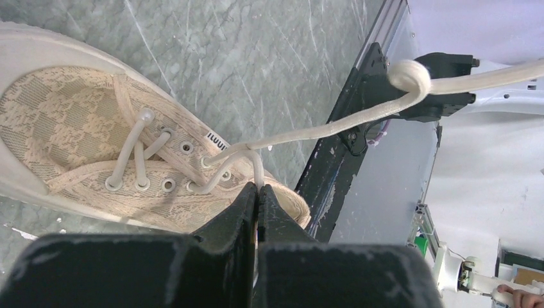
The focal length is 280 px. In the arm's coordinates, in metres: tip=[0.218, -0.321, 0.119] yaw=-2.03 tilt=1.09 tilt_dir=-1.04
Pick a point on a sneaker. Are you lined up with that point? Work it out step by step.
Sneaker: pixel (58, 115)
Where the gripper would land if it went straight down: (208, 179)
Offset right in the image ≈ -0.075 m
Offset up in the image ≈ 0.037 m
Image right, in the arm's axes = (cos(yaw), sin(yaw)) = (cos(-2.03), sin(-2.03)) = (-0.443, -0.896)
Image up, in the arm's axes = (-sin(yaw), cos(yaw)) = (0.896, -0.443)
Move = offset right * image right + offset up * image up = -0.075 * (-0.443, -0.896) + 0.037 * (0.896, -0.443) = (0.066, 0.051) m
Target = tip + move = (0.218, -0.321) + (0.066, 0.051) = (0.284, -0.270) m
Distance to move = sqrt(0.066^2 + 0.051^2) = 0.083 m
Lined up (within 0.02 m)? 0.083 >= 0.02, so no
